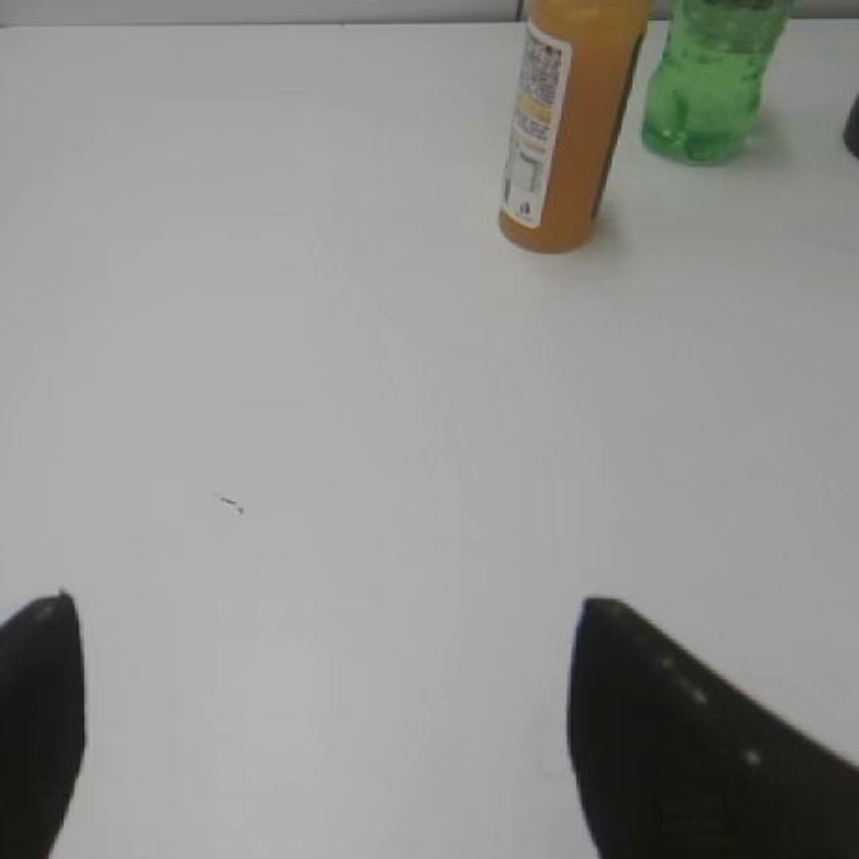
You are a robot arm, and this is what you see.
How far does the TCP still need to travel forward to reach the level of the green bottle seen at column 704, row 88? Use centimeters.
38.9 centimeters
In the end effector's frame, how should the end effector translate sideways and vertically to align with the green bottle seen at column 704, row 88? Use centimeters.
right: 19.1 centimeters, then up: 6.7 centimeters
